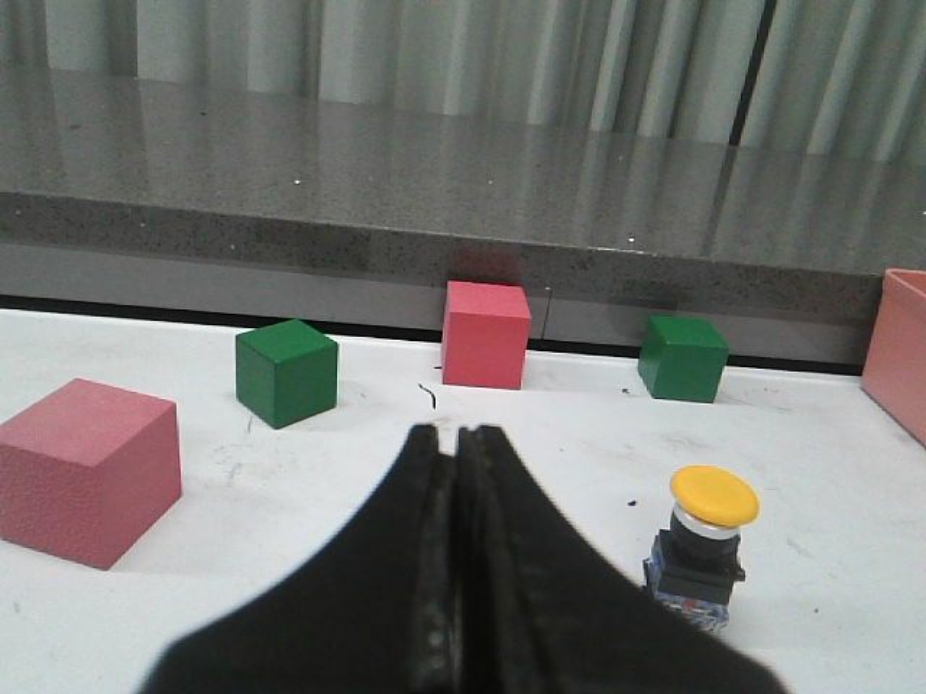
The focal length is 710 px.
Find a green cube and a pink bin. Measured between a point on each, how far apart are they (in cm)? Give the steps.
Green cube: pixel (284, 360), depth ≈ 43.8 cm
Pink bin: pixel (894, 365), depth ≈ 54.6 cm
Offset across the image ≈ 43.9 cm
Depth offset = 54.6 - 43.8 = 10.8 cm
Straight-line distance = sqrt(offset across the image^2 + depth offset^2) = sqrt(43.9^2 + 10.8^2) = 45.2 cm
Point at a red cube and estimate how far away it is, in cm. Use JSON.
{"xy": [486, 317], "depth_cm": 50.4}
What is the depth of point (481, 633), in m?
0.081
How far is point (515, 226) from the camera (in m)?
0.595
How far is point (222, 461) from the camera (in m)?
0.419
